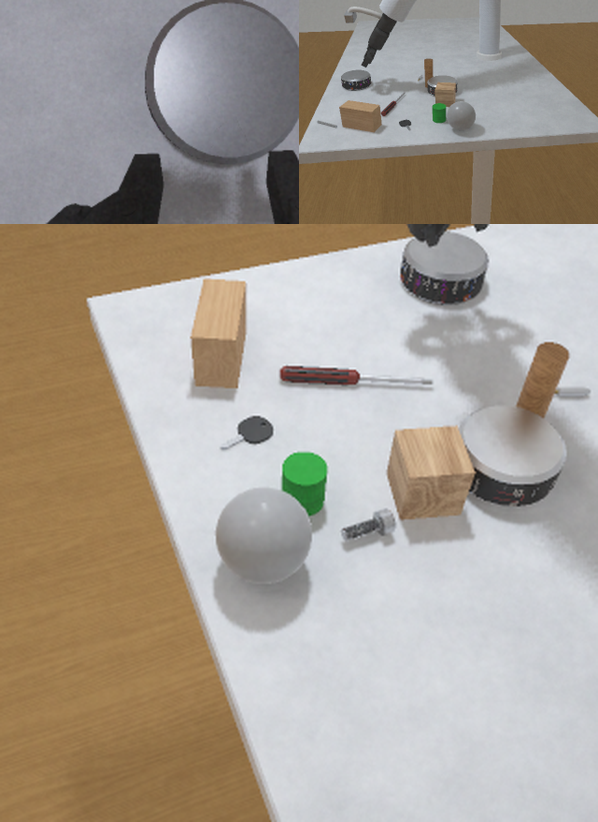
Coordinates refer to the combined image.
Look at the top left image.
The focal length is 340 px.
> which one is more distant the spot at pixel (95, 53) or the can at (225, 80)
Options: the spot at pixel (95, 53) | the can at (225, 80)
the spot at pixel (95, 53)
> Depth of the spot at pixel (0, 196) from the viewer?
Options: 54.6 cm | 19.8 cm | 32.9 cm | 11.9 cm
19.8 cm
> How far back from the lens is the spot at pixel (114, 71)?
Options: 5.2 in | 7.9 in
7.9 in
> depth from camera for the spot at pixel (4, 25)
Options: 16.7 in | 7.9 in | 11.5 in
7.9 in
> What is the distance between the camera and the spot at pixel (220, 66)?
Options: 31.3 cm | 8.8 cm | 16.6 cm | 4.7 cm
16.6 cm
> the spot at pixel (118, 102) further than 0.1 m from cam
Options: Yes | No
Yes
